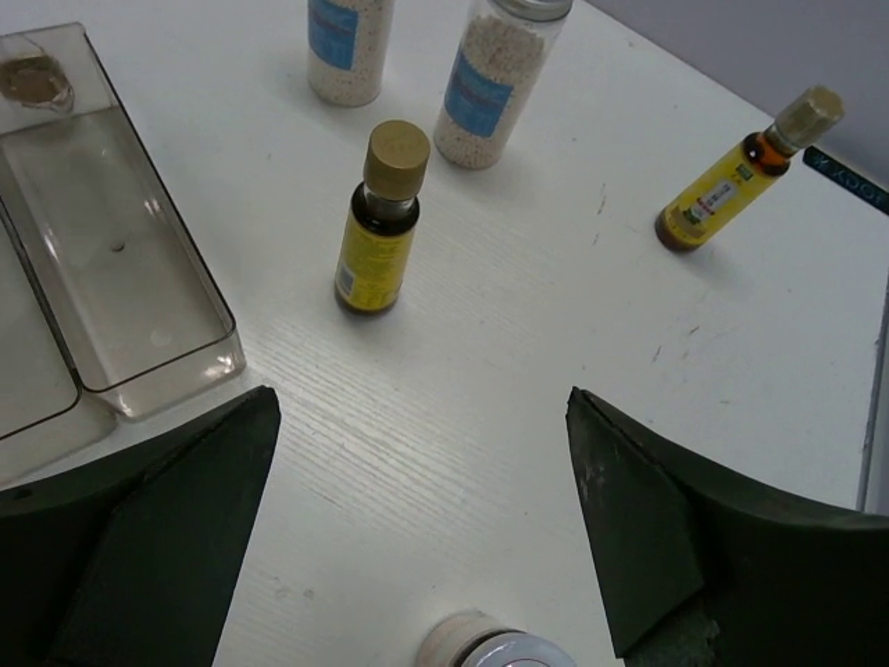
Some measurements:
What is the remaining forward travel for the fingers to reach the bottle at x=704, y=207 in cm?
Answer: 26.1
How far are the fingers' ends from the white-lidded jar at x=510, y=35 in cm?
Answer: 27.5
Should the TCP slide left or right to align with the bottle at x=704, y=207?
Answer: right
